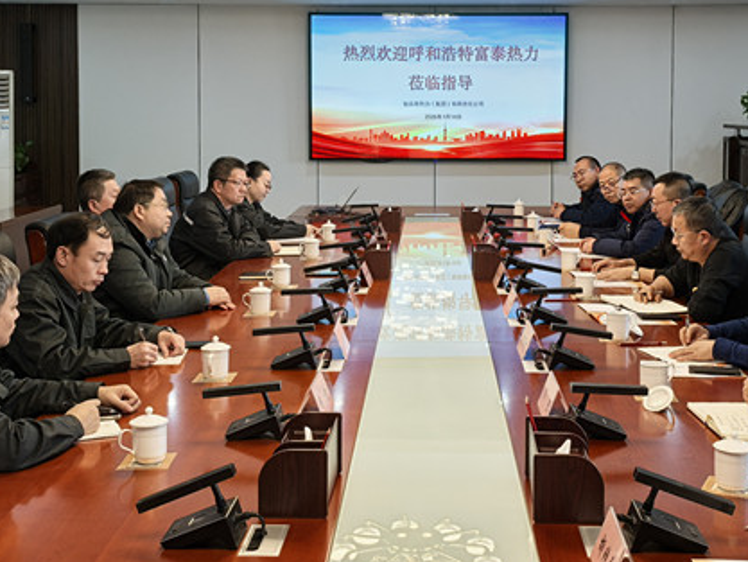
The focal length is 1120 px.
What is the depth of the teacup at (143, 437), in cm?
271.4
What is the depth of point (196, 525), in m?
2.173
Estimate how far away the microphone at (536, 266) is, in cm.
512.4
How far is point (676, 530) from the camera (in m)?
2.168
